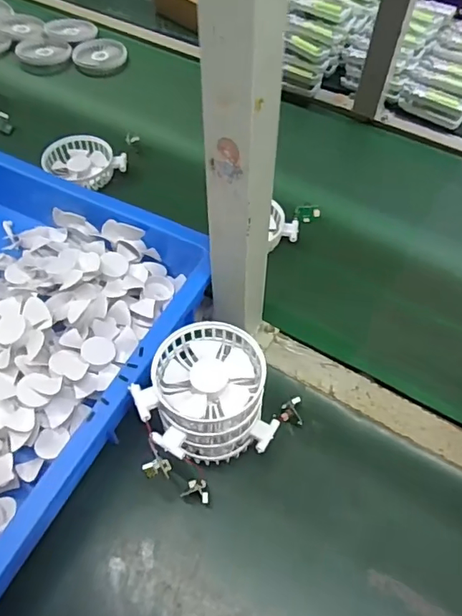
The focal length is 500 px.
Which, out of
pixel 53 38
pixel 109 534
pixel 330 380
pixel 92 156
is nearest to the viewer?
pixel 109 534

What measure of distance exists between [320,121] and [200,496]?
582mm

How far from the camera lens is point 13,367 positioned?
1.509 ft

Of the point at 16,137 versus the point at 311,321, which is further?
the point at 16,137

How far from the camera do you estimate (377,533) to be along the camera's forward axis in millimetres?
424

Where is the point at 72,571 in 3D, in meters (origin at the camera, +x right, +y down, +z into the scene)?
(-0.128, 0.212, 0.404)

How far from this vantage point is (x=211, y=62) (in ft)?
0.985

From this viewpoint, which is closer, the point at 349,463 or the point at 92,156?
the point at 349,463

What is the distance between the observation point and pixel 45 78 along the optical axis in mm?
793

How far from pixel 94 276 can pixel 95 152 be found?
253 millimetres

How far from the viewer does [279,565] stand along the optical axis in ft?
1.360

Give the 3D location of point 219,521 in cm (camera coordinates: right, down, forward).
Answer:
(-1.0, 18.3, 43.1)

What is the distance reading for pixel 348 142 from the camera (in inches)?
29.48

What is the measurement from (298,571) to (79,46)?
83.1 centimetres

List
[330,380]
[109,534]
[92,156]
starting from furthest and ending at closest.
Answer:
[92,156] > [330,380] > [109,534]

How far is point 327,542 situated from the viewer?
0.423 metres

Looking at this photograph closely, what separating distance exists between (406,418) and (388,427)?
2.1 centimetres

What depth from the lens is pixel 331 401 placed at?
1.578ft

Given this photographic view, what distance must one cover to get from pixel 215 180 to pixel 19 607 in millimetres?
359

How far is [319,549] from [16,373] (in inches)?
12.11

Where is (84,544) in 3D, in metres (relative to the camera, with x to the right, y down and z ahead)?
(-0.122, 0.196, 0.416)

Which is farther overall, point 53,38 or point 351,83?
point 53,38

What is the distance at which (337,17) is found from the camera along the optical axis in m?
0.762
